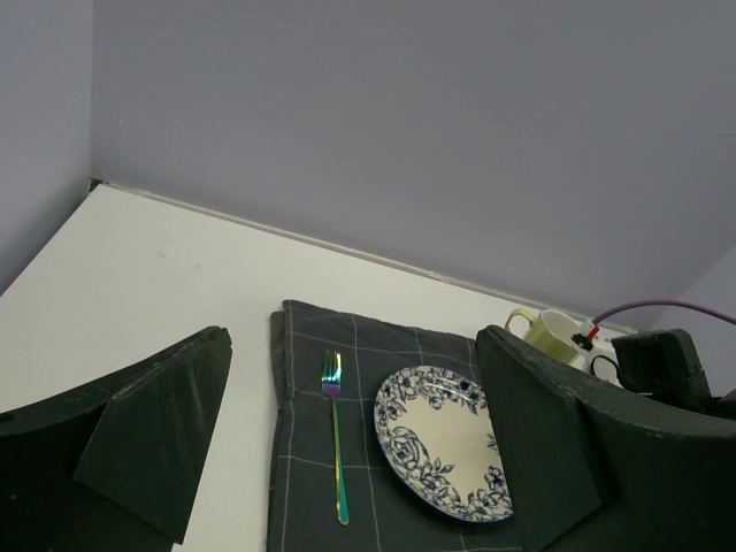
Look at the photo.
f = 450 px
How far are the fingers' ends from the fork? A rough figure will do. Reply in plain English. The distance separating the fork from the fingertips is 44 centimeters.
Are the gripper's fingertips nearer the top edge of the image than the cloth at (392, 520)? Yes.
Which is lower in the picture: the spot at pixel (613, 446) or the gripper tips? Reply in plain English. The spot at pixel (613, 446) is lower in the picture.
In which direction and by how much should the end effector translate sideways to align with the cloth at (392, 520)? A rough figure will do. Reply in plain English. Laterally, the cloth lies away from the gripper tips by 3 centimeters to the right.
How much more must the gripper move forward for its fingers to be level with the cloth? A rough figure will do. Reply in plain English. In the gripper's forward direction, the gap from the tips to the cloth measures 2 centimeters.
